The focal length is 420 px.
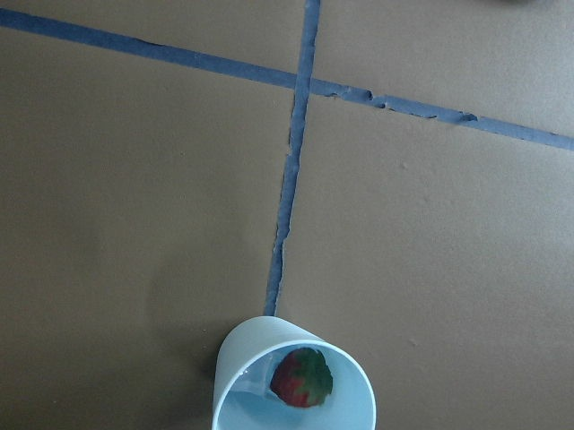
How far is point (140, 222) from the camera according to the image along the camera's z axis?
0.248 m

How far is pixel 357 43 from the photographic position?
0.277 meters

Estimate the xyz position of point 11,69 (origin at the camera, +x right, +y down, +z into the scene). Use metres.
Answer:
(-0.152, -0.081, 0.228)

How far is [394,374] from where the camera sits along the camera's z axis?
11.56 inches

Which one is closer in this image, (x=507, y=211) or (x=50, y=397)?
(x=50, y=397)

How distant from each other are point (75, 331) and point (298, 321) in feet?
0.439

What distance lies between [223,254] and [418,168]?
147mm

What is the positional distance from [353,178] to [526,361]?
0.659ft

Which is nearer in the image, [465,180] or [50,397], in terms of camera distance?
[50,397]

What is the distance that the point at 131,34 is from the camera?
24.2 cm

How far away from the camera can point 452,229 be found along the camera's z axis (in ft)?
0.988

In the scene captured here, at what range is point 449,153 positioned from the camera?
0.298m

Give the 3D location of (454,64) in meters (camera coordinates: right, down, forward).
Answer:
(0.119, -0.109, 0.296)

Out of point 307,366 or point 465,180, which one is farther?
point 465,180

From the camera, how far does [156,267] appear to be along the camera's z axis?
251 mm

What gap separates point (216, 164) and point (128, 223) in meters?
0.063

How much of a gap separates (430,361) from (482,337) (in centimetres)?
4.5

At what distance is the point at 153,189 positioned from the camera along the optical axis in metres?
0.249

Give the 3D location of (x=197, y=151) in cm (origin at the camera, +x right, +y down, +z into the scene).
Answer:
(-5.5, -4.0, 25.4)

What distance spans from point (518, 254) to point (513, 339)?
0.213ft

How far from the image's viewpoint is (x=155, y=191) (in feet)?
0.817
